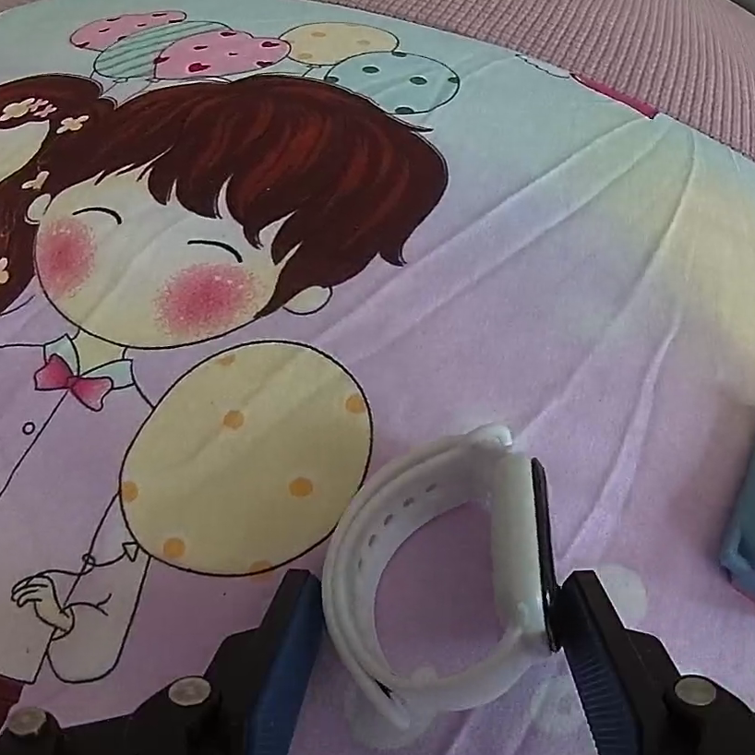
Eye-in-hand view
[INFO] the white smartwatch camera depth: 5.2 inches
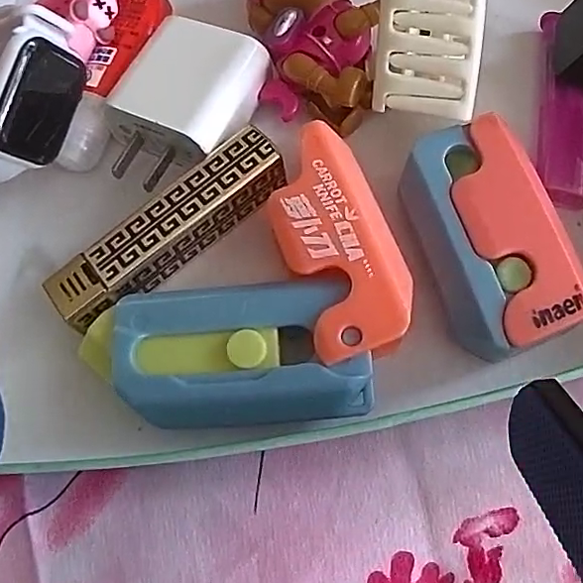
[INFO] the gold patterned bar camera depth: 6.9 inches
